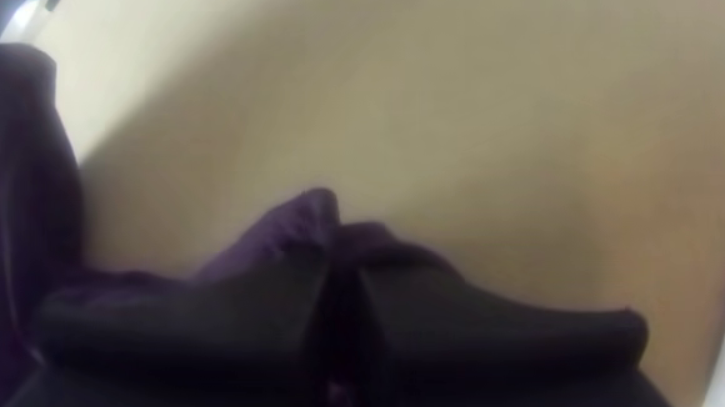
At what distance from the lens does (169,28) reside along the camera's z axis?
327 millimetres

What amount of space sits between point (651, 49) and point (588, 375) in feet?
0.618

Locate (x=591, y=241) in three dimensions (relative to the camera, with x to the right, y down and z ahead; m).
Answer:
(0.093, 0.018, 0.157)

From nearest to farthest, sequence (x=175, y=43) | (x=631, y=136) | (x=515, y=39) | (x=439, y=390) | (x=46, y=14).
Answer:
1. (x=439, y=390)
2. (x=631, y=136)
3. (x=515, y=39)
4. (x=175, y=43)
5. (x=46, y=14)

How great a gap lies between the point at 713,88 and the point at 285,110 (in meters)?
0.230

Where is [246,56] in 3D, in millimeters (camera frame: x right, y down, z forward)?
(-78, -97, 269)

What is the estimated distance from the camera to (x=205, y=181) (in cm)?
24.6

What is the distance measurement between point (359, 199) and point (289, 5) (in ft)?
0.517

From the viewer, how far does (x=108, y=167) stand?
0.296 m

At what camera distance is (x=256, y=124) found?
245mm

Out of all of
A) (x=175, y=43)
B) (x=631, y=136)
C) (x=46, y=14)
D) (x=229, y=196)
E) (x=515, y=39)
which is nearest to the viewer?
(x=631, y=136)

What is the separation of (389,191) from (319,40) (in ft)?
0.368

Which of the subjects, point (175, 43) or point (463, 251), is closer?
point (463, 251)

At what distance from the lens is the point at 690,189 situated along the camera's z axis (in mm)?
143

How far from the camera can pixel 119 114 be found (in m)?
0.314

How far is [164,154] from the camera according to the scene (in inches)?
10.67

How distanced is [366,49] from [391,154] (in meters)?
0.069

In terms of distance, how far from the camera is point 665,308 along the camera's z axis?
0.135m

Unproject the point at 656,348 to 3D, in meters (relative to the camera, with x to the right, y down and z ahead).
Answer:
(0.114, 0.062, 0.132)

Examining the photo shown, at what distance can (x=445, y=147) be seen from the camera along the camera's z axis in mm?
195

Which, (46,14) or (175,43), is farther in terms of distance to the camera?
(46,14)

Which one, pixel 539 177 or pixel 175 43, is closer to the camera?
pixel 539 177

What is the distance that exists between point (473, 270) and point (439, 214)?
0.030m
